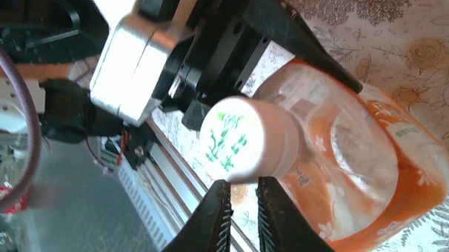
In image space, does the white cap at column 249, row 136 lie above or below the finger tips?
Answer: In the 2D image, the white cap at column 249, row 136 is above the finger tips.
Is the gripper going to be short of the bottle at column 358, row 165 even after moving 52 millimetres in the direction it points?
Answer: no
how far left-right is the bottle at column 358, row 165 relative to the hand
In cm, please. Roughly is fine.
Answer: In the left-right direction, the bottle at column 358, row 165 is displaced from the claw by 5 centimetres to the right.
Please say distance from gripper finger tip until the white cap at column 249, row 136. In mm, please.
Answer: The separation between the fingertips and the white cap at column 249, row 136 measures 20 millimetres.
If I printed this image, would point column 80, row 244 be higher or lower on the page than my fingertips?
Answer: In the image, point column 80, row 244 appears lower than the fingertips.
